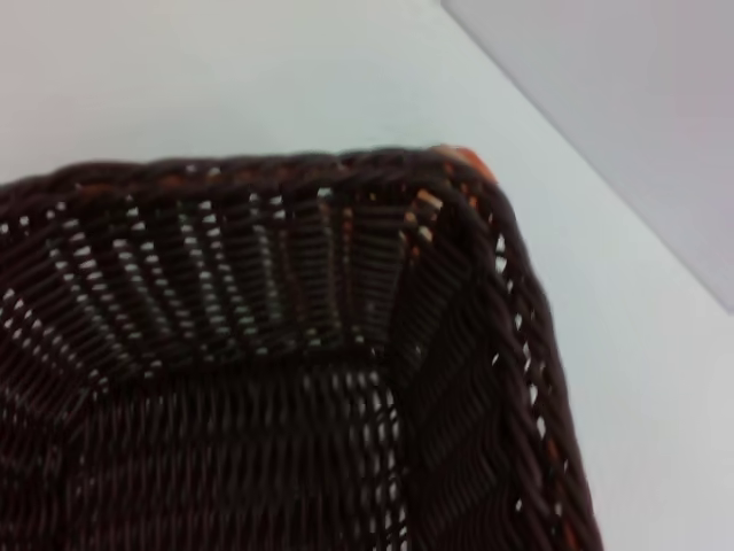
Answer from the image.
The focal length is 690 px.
I need the actual distance from the point at (677, 233) to the point at (645, 139), not the on-screen one. Answer in a sentence.
Measured point to point, the point at (677, 233) and the point at (645, 139) are 0.066 m apart.

I need the actual distance from the point at (686, 483) to the point at (685, 178), not the on-screen one. Answer in a sentence.
Measured point to point, the point at (686, 483) and the point at (685, 178) are 0.188 m apart.

I need the actual distance from the point at (427, 72) to the point at (606, 94), not the on-screen one. Answer in a sentence.
Measured point to point, the point at (427, 72) and the point at (606, 94) are 0.126 m apart.

The point at (606, 94) is how far from the camera? Answer in a sentence.
The point at (606, 94) has a depth from the camera of 0.466 m.

Does the point at (670, 373) or the point at (427, 72) sit farther from the camera? Answer in a sentence.
Of the point at (670, 373) and the point at (427, 72), the one sitting further away is the point at (427, 72).

If I'm looking through this camera, how far away is the point at (686, 483)? Answer in a sentence.
Relative to the camera, the point at (686, 483) sits at a depth of 0.380 m.

The point at (645, 139) — depth? Answer in a sentence.
From the viewpoint of this photo, the point at (645, 139) is 0.456 m away.

